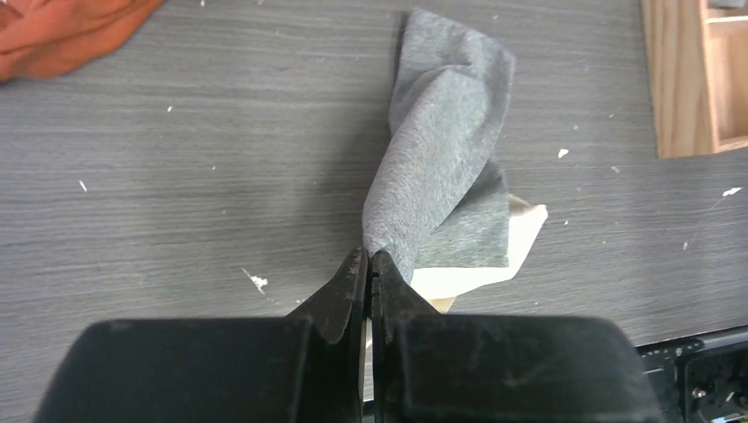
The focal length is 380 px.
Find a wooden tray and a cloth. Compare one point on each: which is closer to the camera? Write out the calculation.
Wooden tray: at (694, 34), depth ≈ 32.6 cm
Cloth: at (437, 216), depth ≈ 21.9 cm
Compare the depths: 21.9 < 32.6
Answer: cloth
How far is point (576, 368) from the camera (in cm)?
3.1
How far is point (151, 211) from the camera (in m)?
0.242
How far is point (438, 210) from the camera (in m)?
0.220
